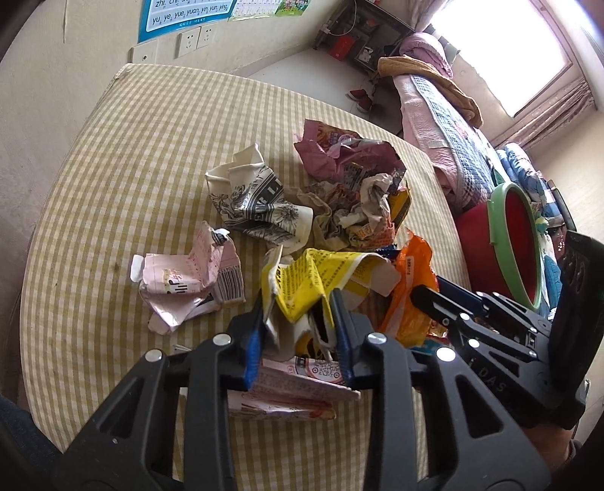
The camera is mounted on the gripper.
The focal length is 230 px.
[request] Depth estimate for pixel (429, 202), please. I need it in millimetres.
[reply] 328 mm from the camera.
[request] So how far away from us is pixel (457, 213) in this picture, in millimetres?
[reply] Approximately 405 mm.
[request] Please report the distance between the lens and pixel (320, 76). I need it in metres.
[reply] Roughly 1.382 m from the viewpoint.
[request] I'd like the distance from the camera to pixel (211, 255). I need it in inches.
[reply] It's roughly 4.7 in from the lens.
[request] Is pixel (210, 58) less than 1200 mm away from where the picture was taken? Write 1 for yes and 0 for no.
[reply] 1
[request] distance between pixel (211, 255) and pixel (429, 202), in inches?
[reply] About 13.2 in, straight-line.
